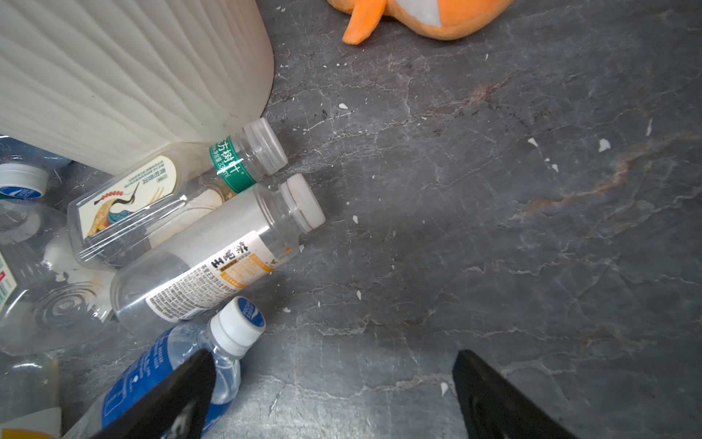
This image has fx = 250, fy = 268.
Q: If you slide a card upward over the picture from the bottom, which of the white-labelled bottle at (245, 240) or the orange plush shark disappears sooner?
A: the white-labelled bottle
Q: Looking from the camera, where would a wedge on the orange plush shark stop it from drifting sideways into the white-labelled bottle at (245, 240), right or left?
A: left
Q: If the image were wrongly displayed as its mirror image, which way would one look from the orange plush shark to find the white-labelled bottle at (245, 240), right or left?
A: right
